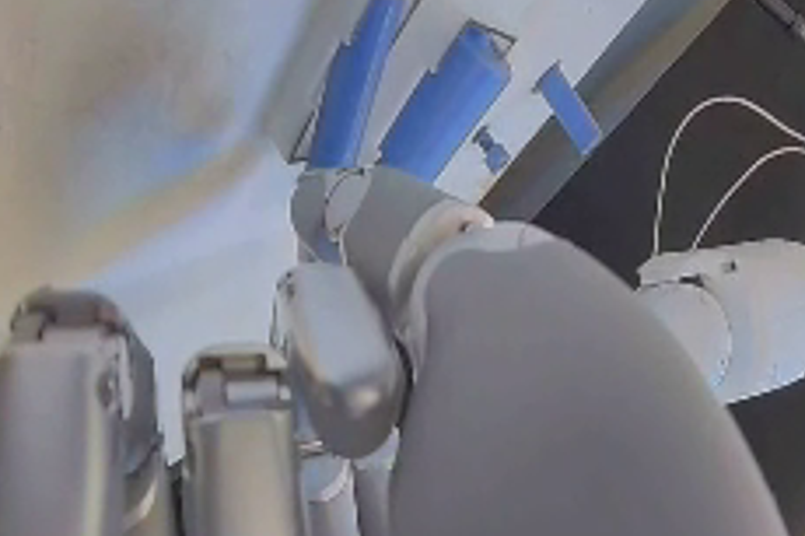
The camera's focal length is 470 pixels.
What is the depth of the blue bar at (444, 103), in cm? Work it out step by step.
True size ≈ 2.2 cm
Edge pixels: (418, 84), (474, 126)
Apparent size = sqrt((474 - 418)^2 + (126 - 84)^2) = 70 px
Depth = focal length * true size / apparent size = 470 * 2.2 / 70 = 14.8 cm
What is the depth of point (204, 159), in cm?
12.5
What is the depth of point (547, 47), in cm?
23.9
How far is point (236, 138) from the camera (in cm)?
13.0
